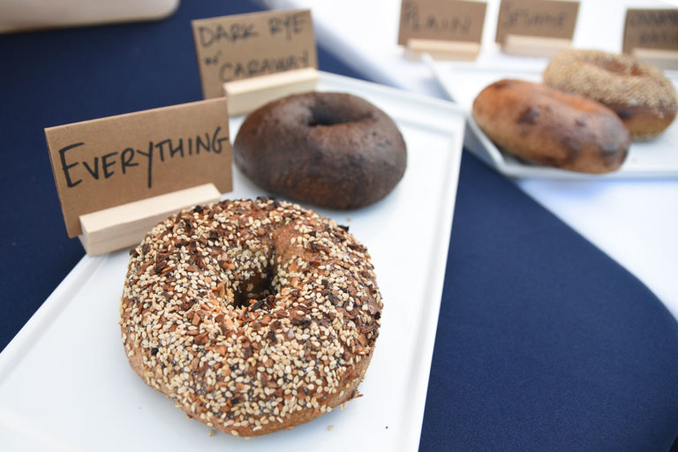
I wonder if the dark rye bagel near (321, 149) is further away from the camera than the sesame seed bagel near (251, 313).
Yes
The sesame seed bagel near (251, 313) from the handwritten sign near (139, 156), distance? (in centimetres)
10.8
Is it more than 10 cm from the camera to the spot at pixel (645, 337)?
Yes
